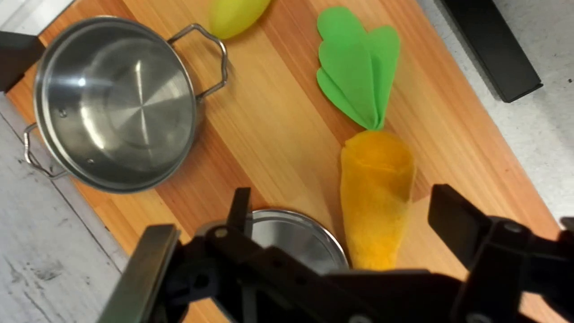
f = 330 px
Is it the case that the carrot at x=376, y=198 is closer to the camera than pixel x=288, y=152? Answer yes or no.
Yes.
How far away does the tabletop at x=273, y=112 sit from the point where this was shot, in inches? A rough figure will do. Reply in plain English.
From where the picture was taken, the tabletop at x=273, y=112 is about 8 in away.
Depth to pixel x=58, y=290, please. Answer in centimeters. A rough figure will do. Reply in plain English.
The distance between the lens and pixel x=58, y=290 is 19 cm.
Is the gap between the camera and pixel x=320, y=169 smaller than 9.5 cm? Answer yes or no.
No.
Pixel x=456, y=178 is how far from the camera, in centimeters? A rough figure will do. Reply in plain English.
From the viewpoint of this photo, pixel x=456, y=178 is 20 cm away.
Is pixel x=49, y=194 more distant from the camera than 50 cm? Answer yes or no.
No.
